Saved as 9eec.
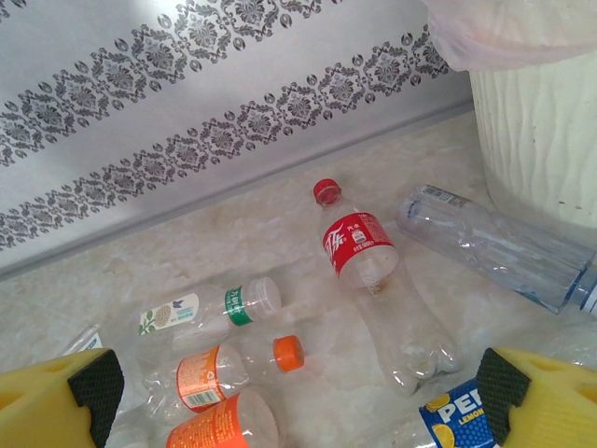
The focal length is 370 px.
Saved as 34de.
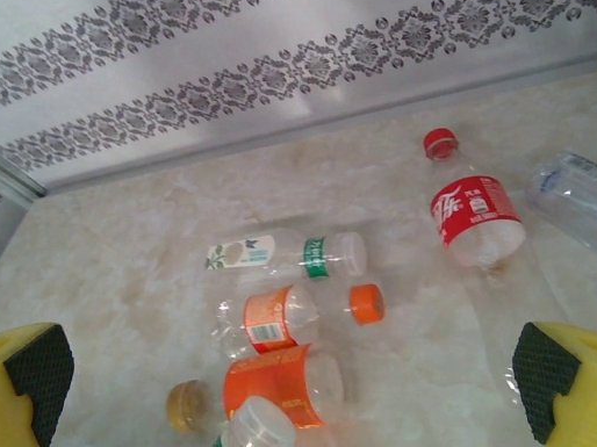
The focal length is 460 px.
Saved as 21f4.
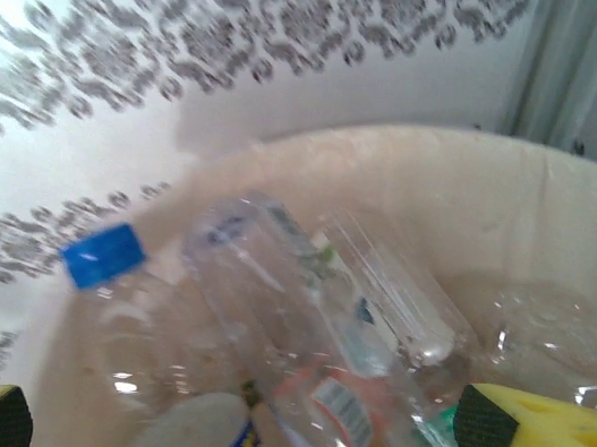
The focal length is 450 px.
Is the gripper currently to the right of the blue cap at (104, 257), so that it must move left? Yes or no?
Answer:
Yes.
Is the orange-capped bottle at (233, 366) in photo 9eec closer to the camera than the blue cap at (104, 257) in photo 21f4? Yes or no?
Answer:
No.
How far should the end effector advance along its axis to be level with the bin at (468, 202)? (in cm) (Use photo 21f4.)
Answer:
16.0 centimeters.
